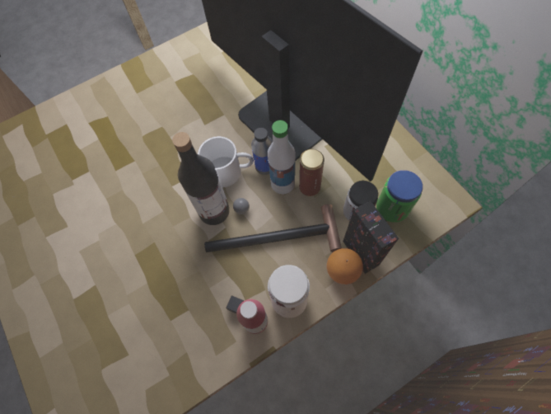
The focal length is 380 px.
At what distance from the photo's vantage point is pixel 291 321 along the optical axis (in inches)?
32.32

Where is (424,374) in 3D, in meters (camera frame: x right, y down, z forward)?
(0.558, 0.627, 1.420)

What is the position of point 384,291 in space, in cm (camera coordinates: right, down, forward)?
(46.8, 36.3, 164.4)

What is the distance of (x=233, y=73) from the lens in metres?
1.120

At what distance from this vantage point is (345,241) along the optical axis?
0.871 meters

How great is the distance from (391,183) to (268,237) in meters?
0.293

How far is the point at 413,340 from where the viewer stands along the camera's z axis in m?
1.556

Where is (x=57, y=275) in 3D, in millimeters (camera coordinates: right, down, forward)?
(-507, 160, 887)

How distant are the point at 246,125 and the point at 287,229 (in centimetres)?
32.4

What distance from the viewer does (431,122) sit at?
1094 mm

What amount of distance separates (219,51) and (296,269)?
0.757 metres

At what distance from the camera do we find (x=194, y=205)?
2.754 ft

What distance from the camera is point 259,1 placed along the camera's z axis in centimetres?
76.3

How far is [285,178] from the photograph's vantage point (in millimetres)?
881

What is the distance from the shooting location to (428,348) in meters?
1.541

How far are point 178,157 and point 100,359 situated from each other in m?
0.509

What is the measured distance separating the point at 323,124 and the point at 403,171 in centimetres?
20.5
